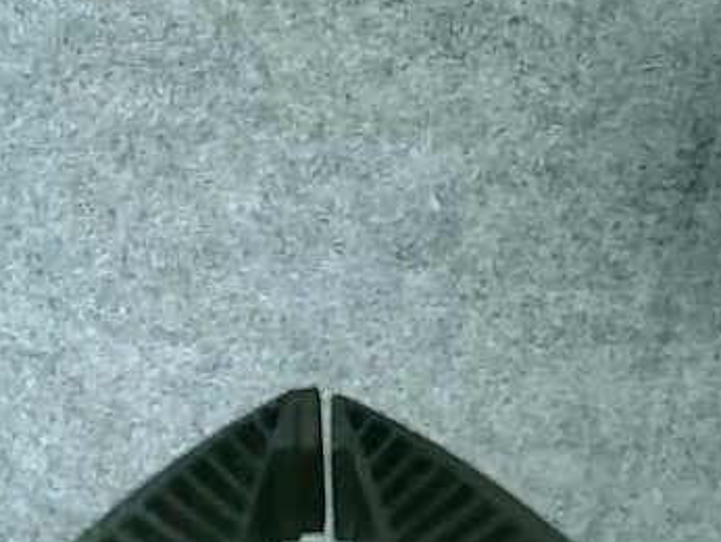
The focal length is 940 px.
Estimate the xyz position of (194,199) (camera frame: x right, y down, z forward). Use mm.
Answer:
(-44, -19, 249)

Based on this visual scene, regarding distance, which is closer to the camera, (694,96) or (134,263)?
(694,96)

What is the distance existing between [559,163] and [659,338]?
4.8 cm

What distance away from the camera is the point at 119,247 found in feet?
0.836

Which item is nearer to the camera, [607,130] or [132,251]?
[607,130]

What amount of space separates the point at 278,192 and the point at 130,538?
15.1 centimetres

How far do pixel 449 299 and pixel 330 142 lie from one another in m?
0.050

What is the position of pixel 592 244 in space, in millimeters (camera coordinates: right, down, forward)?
(56, -6, 225)

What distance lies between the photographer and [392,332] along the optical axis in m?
0.238

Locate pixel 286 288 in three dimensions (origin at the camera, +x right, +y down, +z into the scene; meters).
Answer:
(-0.019, 0.005, 0.244)

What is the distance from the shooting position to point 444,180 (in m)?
0.233

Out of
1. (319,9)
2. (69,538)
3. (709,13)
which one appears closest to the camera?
(709,13)

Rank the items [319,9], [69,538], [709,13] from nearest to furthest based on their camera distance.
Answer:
1. [709,13]
2. [319,9]
3. [69,538]

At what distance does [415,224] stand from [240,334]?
55mm

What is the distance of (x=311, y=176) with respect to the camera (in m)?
0.241

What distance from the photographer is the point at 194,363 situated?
0.252 metres

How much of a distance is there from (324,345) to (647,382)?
8.0 cm

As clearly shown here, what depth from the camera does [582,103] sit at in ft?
0.734

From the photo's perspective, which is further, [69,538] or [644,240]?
[69,538]

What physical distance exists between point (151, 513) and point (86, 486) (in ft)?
0.554

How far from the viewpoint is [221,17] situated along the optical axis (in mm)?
244

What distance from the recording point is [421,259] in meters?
0.235

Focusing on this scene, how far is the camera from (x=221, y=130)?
0.808ft
